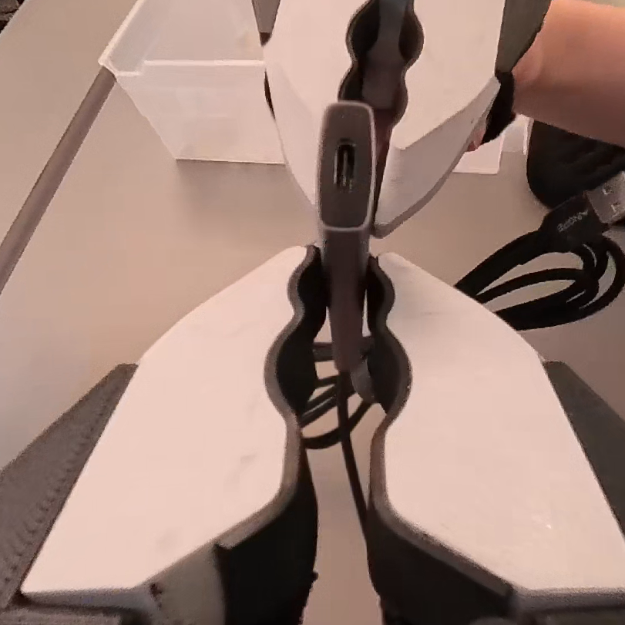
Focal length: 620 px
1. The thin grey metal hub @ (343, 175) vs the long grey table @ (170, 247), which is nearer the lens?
the thin grey metal hub
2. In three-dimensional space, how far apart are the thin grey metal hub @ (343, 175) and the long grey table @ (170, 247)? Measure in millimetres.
382 millimeters
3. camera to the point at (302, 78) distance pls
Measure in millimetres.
162 millimeters
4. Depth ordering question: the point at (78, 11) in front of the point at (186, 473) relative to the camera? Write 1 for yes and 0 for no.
0
